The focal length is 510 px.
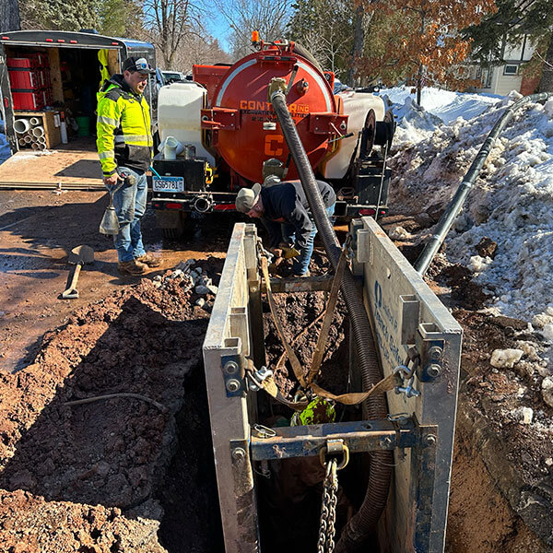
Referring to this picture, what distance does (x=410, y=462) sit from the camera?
2.67 meters

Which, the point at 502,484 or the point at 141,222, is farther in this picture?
the point at 141,222

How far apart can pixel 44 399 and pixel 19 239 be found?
479cm

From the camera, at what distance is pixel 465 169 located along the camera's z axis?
8539 millimetres

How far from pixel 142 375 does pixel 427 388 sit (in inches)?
86.7

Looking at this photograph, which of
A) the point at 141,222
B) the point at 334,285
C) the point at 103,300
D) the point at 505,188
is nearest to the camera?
the point at 334,285

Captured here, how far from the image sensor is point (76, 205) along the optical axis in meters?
9.22

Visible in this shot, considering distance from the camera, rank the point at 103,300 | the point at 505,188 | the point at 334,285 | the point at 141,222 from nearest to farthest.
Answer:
the point at 334,285 < the point at 103,300 < the point at 505,188 < the point at 141,222

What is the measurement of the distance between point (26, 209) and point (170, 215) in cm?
359

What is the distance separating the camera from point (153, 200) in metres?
6.43

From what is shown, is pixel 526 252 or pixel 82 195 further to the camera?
pixel 82 195

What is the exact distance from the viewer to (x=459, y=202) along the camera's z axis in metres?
6.72

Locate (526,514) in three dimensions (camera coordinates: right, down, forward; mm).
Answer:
(1431, 1363, 2943)

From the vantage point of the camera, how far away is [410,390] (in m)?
2.38

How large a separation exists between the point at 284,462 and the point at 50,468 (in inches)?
62.0

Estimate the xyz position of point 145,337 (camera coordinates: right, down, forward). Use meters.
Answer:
(-1.09, 0.51, 4.25)

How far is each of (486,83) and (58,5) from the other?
2351cm

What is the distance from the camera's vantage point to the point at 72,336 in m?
4.04

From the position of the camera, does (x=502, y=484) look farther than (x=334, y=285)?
No

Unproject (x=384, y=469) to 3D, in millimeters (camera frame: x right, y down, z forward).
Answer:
(612, 1091, 2906)

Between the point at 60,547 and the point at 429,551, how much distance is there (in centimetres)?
184

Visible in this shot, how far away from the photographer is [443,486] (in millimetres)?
2555

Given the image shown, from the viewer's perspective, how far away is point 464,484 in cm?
348
